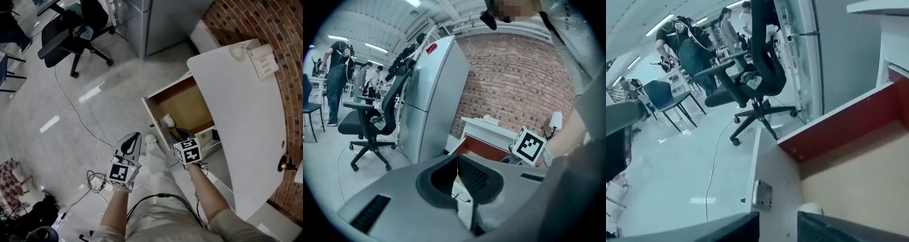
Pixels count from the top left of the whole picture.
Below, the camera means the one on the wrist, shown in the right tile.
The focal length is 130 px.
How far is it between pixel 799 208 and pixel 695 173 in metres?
1.109

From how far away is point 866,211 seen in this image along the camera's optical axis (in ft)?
0.460

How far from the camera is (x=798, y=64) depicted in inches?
34.35

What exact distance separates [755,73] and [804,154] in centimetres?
67.9

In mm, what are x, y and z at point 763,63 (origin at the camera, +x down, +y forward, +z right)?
(-343, 782, 28)

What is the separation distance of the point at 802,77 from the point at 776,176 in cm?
74.3

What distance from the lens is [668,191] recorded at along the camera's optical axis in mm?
1035

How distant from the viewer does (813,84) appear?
581mm

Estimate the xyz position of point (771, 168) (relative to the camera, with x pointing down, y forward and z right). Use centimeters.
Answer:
(8.4, 22.6, 2.3)

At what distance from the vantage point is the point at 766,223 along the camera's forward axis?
0.144 meters

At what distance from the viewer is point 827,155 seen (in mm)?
282

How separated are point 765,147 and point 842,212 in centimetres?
19.4

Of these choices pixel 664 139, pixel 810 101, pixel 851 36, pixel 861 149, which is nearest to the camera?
pixel 861 149

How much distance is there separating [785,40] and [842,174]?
99.1cm

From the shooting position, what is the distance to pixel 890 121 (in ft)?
0.682

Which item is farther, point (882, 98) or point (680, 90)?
point (680, 90)

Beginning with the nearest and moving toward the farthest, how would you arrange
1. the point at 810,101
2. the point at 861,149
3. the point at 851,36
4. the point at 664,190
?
the point at 861,149, the point at 851,36, the point at 810,101, the point at 664,190

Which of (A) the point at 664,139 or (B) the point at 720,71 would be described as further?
(A) the point at 664,139

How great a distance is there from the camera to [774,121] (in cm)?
122.0

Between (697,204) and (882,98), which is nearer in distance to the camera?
(882,98)

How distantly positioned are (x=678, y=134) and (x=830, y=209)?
2096mm

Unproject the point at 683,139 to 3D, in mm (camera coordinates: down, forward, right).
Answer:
(208, 1654, -973)

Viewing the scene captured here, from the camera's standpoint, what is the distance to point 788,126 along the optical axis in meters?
1.105
